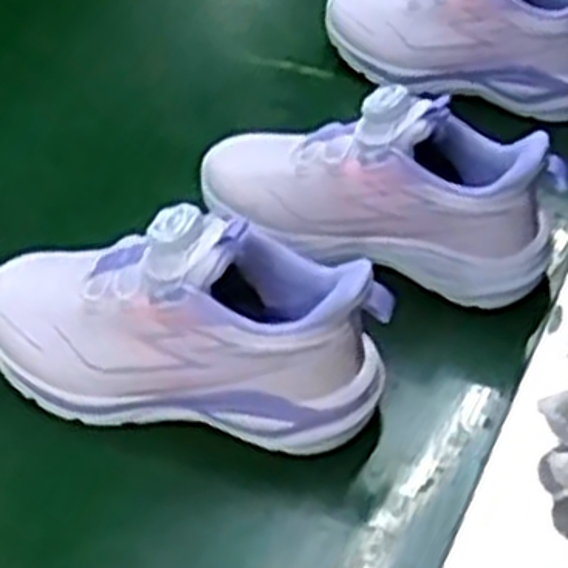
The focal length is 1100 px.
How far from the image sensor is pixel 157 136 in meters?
0.76

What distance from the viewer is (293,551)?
21.32 inches

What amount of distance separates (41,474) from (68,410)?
3.8 centimetres

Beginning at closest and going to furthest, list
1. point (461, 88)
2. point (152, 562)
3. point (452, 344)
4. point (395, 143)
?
point (152, 562)
point (395, 143)
point (452, 344)
point (461, 88)

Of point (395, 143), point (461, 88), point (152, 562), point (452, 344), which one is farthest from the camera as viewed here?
point (461, 88)

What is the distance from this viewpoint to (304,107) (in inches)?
31.14

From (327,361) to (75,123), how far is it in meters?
0.33

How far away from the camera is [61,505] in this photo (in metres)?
0.56

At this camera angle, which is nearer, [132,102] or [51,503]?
[51,503]

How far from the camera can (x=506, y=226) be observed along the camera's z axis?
0.61m

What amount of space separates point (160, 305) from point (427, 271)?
170 mm

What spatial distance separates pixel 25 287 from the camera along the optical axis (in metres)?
0.60

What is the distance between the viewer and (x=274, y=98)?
2.622ft

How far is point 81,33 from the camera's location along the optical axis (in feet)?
2.87

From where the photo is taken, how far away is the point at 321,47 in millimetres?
839

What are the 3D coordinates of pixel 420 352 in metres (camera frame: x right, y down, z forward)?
(0.082, 0.041, 0.667)

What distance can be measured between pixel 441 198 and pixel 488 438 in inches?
5.17

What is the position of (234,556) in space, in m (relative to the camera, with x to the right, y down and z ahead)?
(-0.023, 0.129, 0.544)

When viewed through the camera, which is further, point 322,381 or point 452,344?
point 452,344

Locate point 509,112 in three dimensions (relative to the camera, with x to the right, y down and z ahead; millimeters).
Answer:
(161, -123, 772)

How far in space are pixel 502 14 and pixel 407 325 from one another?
232 mm

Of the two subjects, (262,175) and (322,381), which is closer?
(322,381)

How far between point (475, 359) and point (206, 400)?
18.7 cm
